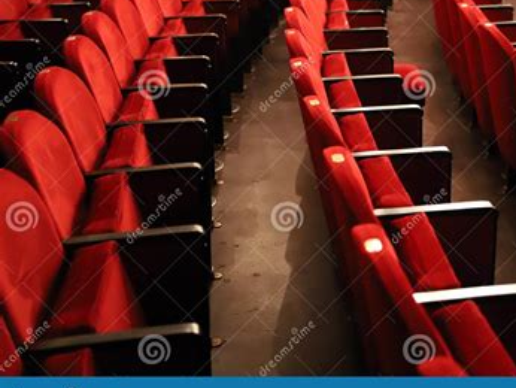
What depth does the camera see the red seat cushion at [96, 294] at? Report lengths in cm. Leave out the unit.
365.2
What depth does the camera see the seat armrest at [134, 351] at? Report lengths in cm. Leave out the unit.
343.9
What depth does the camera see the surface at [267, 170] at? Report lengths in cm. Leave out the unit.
559.4
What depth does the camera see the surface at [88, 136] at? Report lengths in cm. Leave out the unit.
451.4
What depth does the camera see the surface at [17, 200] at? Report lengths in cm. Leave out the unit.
364.5
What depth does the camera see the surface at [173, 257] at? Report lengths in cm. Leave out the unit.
387.7
